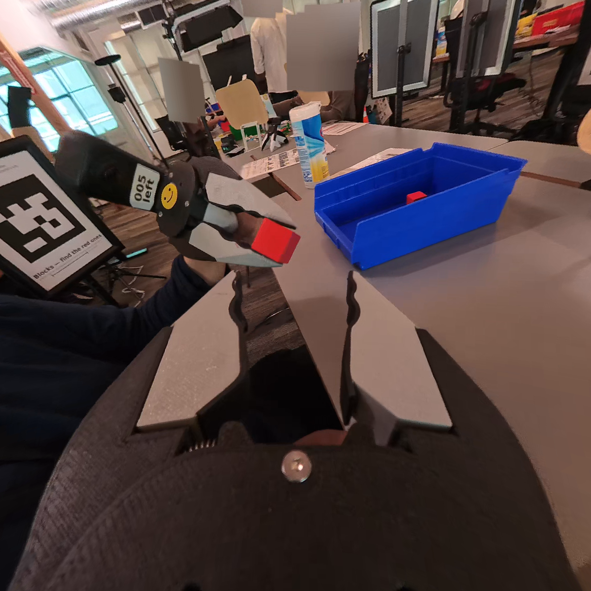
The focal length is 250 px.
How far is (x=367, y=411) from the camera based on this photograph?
0.223 feet

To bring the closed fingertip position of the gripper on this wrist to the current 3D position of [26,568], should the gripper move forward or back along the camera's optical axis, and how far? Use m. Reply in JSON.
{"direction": "back", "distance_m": 0.112}

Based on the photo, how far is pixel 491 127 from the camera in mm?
2542

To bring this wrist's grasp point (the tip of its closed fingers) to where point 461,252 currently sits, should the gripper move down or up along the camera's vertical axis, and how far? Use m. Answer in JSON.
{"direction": "up", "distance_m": 0.057}

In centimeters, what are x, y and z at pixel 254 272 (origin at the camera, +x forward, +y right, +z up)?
(194.1, -32.4, 18.2)

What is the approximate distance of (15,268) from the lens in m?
0.566

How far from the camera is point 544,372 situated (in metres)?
0.255

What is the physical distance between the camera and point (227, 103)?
157.1 cm

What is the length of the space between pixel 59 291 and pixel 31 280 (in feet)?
0.196

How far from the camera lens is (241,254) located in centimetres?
21.1

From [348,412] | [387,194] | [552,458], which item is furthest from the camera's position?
[387,194]

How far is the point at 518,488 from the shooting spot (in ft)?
0.165

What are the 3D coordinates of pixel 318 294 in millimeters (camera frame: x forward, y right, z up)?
(430, 39, 2)

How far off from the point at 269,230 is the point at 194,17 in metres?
1.597

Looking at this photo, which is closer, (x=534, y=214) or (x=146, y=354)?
(x=146, y=354)

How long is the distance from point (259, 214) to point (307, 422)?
381 mm

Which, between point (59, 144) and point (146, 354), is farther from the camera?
point (59, 144)

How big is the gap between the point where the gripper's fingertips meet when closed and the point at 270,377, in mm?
419

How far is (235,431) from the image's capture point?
0.193 feet

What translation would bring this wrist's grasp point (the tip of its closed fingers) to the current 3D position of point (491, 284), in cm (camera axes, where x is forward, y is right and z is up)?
(20.0, 27.9, 0.1)

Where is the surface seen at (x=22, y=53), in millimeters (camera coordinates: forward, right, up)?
(3721, -4091, 3638)

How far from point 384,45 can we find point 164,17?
6430 mm

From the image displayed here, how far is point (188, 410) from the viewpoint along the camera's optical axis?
0.063 meters

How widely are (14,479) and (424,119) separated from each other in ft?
17.186

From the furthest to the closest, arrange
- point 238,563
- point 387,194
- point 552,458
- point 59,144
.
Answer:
point 387,194
point 552,458
point 59,144
point 238,563

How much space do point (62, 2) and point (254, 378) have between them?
6.727 metres

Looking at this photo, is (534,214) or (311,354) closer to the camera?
(311,354)
